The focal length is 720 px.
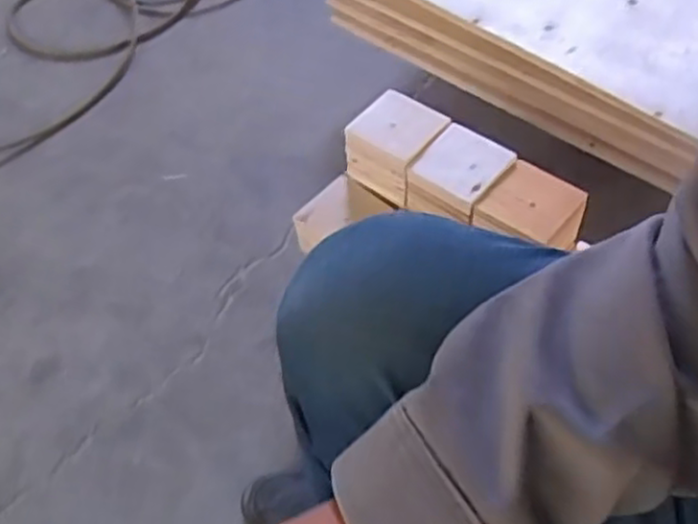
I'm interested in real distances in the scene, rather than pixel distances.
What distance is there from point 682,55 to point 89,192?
90.3cm

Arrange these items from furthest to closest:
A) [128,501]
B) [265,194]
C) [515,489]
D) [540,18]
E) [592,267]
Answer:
[265,194]
[540,18]
[128,501]
[592,267]
[515,489]

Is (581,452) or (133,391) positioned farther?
(133,391)

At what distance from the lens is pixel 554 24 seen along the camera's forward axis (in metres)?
0.988

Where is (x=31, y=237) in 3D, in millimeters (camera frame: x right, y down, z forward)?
(-476, -37, 1094)

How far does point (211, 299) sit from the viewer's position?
3.318 feet

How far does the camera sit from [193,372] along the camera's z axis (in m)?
0.945

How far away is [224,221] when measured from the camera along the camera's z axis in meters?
1.085

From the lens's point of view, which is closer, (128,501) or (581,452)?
(581,452)

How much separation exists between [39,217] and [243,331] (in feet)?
1.300

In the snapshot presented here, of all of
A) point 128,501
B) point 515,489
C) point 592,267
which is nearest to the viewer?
point 515,489

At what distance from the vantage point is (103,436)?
0.903 m

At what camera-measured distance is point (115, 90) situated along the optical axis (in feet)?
4.090

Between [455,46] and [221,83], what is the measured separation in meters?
0.435

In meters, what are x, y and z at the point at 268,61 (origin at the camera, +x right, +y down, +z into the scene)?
(-0.142, -0.356, 1.283)

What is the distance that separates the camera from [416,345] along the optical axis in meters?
0.396

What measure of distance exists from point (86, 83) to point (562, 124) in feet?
2.640

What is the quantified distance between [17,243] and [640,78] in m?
0.912

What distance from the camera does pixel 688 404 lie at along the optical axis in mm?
319

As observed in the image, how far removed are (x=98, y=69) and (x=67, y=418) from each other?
0.649 metres

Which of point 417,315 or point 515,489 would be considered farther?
point 417,315

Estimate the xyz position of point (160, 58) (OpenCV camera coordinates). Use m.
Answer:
(-0.334, -0.361, 1.284)

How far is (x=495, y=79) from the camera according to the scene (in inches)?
40.02
